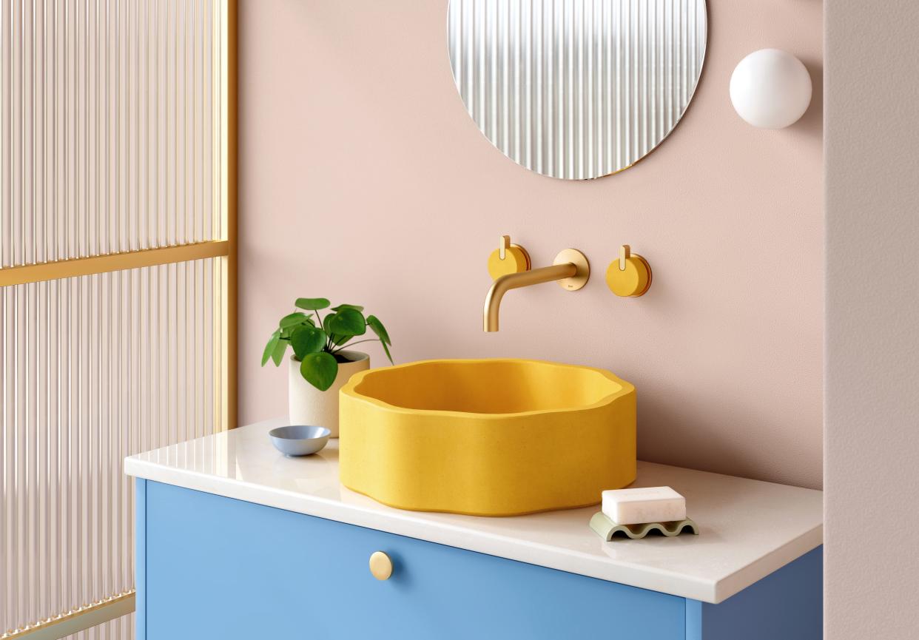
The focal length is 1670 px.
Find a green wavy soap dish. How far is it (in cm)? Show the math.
Location: (638, 529)
Opposite edges: (590, 527), (698, 529)
Apparent span = sqrt((698 - 590)^2 + (529 - 527)^2) = 108 px
Real span ≈ 13.0 cm
Depth = focal length * real span / apparent span = 1670 * 13.0 / 108 = 201.0 cm
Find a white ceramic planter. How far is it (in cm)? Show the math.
Location: (318, 399)
Opposite edges: (291, 423), (365, 353)
Apparent span = sqrt((365 - 291)^2 + (423 - 353)^2) = 102 px
Real span ≈ 15.3 cm
Depth = focal length * real span / apparent span = 1670 * 15.3 / 102 = 250.5 cm
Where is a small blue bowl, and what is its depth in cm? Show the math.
Location: (300, 439)
Opposite edges: (271, 439), (328, 439)
Apparent span = 328 - 271 = 57 px
Real span ≈ 8.1 cm
Depth = focal length * real span / apparent span = 1670 * 8.1 / 57 = 237.3 cm
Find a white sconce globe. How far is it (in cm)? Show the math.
Location: (770, 88)
Opposite edges: (731, 79), (809, 98)
Apparent span = sqrt((809 - 731)^2 + (98 - 79)^2) = 80 px
Real span ≈ 10.5 cm
Depth = focal length * real span / apparent span = 1670 * 10.5 / 80 = 219.2 cm
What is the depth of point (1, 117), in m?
2.369
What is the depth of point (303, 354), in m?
2.466
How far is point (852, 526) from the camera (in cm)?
156.2
